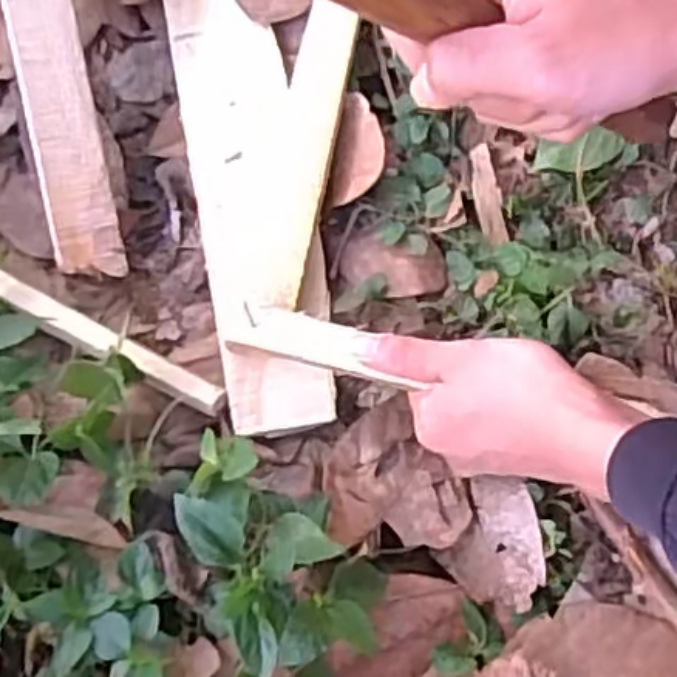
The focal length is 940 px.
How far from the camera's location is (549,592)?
499mm

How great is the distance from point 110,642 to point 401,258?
0.837 feet

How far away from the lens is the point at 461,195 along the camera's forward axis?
559mm

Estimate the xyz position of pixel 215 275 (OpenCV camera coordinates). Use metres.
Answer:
(-0.071, -0.038, 0.554)

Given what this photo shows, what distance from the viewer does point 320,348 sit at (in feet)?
1.680

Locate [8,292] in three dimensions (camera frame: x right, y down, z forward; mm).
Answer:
(-190, -28, 558)

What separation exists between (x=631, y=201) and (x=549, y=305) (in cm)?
8.5

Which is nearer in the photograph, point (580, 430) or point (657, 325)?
point (580, 430)

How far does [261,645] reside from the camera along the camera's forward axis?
44.2cm

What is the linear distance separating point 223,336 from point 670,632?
11.03 inches

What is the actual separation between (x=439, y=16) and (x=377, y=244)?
0.842 ft

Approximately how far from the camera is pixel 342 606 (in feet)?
1.493

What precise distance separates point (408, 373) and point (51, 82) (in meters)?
0.272

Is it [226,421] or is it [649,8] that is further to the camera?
[226,421]

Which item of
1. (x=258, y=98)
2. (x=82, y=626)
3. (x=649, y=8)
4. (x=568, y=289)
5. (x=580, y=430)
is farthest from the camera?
(x=258, y=98)

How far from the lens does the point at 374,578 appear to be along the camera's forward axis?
18.75 inches

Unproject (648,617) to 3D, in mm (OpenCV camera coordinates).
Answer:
(160, 142, 491)

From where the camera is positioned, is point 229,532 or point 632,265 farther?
point 632,265

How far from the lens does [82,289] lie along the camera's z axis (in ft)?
1.901

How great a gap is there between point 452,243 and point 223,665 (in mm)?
261

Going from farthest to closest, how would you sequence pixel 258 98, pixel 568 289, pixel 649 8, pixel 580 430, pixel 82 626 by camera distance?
pixel 258 98, pixel 568 289, pixel 82 626, pixel 580 430, pixel 649 8

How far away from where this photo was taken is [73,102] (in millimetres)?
559

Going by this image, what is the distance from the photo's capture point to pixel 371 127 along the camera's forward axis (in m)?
0.568
